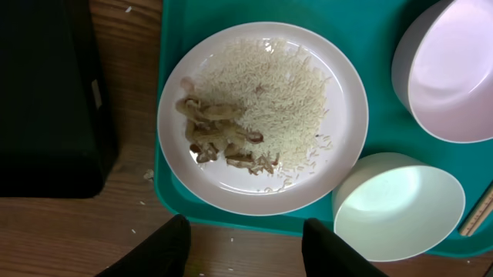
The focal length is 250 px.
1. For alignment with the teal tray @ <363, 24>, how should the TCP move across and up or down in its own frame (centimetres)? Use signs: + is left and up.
(-9.6, 6.8)
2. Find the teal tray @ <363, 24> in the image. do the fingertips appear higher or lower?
lower
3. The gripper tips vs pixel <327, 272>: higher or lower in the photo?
higher
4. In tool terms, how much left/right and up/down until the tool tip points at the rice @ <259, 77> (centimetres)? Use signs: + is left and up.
(-1.0, 2.7)
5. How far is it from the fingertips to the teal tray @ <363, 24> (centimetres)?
19.5
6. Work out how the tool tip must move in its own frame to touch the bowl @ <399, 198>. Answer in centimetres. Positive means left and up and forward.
(-17.0, -10.9, 15.0)
